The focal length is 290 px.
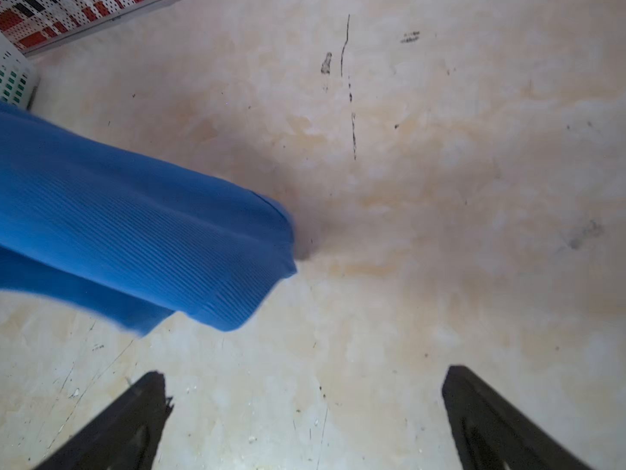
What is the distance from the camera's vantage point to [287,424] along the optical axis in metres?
0.210

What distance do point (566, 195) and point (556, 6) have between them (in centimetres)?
13.9

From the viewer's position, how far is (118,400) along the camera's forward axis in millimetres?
77

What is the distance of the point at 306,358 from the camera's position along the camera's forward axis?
0.216 meters

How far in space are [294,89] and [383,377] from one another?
0.244 metres

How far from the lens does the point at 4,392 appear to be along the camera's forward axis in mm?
317

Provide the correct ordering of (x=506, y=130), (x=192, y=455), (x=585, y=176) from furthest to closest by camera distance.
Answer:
1. (x=192, y=455)
2. (x=506, y=130)
3. (x=585, y=176)

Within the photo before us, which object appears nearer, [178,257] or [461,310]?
[178,257]

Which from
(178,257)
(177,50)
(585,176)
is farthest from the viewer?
(177,50)

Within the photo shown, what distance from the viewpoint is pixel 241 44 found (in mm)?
319

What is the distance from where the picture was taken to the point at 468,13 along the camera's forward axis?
237mm

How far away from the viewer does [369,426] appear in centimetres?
19.3

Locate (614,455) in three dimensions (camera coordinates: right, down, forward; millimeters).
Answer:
(153, 105, 155)

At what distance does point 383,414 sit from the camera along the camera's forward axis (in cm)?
19.2

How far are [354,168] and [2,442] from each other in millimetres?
449

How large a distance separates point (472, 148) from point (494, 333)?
118mm

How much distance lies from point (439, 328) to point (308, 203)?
13.0cm

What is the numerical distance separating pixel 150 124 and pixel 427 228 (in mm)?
328

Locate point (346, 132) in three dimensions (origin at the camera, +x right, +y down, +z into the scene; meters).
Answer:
(0.028, -0.083, 0.249)

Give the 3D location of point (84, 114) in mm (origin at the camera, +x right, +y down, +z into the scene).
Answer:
(-323, -159, 393)

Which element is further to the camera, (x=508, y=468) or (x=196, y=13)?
(x=196, y=13)

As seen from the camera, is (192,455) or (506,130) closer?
(506,130)

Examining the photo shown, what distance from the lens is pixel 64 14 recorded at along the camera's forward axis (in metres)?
0.484
